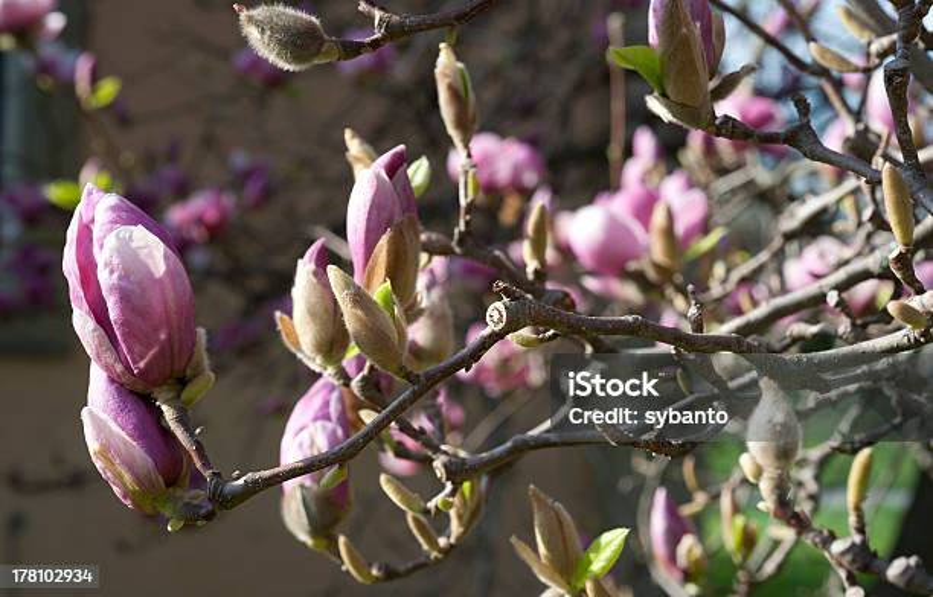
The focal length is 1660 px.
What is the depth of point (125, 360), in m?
0.41
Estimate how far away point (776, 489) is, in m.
0.45
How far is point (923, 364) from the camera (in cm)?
46.9
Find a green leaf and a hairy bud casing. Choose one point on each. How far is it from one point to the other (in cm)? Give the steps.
Green leaf: at (599, 556), depth ≈ 44.7 cm
Hairy bud casing: at (455, 98), depth ≈ 49.2 cm
Gap across the image ≈ 13.5 cm
Depth gap = 49.2 − 44.7 = 4.5 cm
Straight-line distance = √(gap across the image² + depth gap²) = √(13.5² + 4.5²) = 14.2 cm
